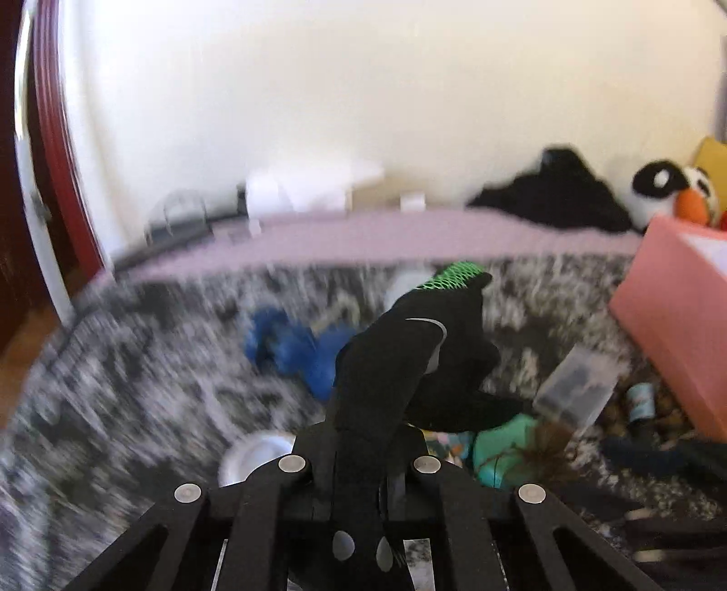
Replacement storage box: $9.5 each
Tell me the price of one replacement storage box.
One replacement storage box costs $9.5.
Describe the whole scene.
A dark gripper with pale round fasteners is in front of a surface covered in a mottled dark and white material, with assorted small items scattered on it. Behind it are a pink strip, a pale wall and a black-and-white plush-looking toy with an orange part. A salmon-pink box-like object stands at the right.
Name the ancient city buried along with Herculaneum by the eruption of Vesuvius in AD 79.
Pompeii
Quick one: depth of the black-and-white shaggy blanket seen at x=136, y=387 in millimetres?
about 215 mm
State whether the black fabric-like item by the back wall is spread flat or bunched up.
Bunched up
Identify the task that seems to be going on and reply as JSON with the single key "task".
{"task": "handling a black item with the gripper above a cluttered surface"}
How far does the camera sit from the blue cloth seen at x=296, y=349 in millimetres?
about 214 mm
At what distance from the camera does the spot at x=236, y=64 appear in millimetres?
about 372 mm
